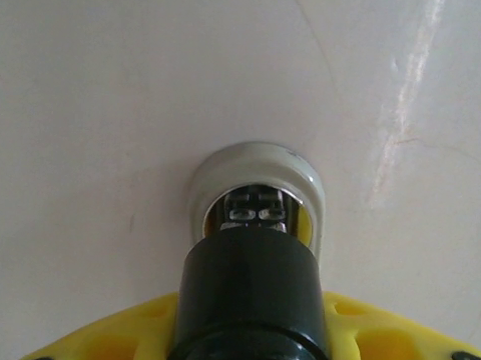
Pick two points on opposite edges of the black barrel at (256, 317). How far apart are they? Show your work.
Physical span: about 2.4 cm
Endpoints: (176, 317), (323, 317)
Span in the image = 323 - 176 = 147 px
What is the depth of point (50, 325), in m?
0.127
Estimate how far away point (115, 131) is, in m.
0.100
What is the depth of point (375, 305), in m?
0.124
